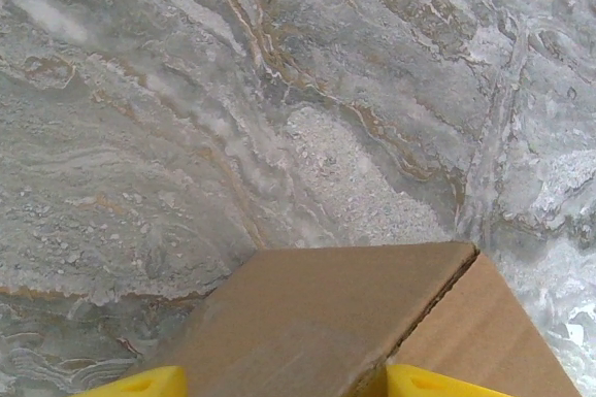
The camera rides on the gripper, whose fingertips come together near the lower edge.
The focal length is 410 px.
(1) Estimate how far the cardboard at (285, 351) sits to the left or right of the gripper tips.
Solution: right by 0.1 inches
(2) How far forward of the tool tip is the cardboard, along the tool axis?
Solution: 1.2 inches
